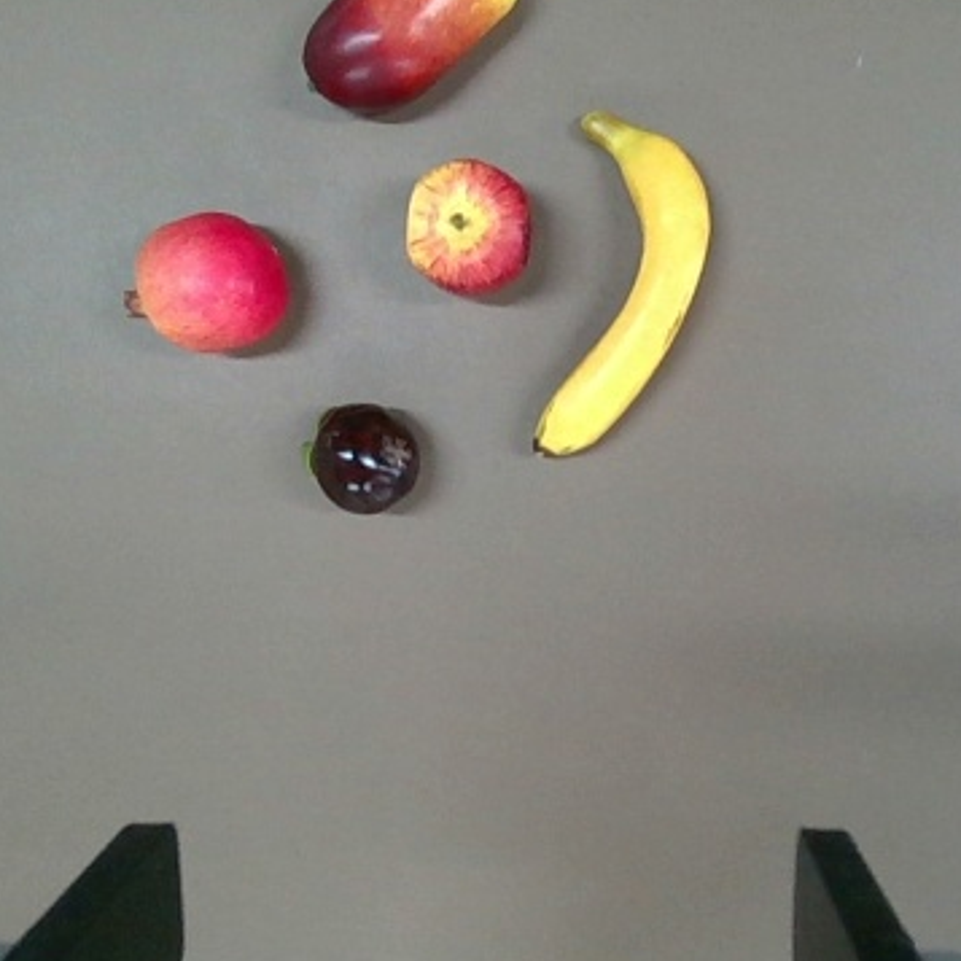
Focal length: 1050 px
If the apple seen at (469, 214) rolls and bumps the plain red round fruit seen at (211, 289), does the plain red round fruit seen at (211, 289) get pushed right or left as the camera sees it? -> left
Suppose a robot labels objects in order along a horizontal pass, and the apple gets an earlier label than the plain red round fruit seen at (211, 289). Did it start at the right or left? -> right
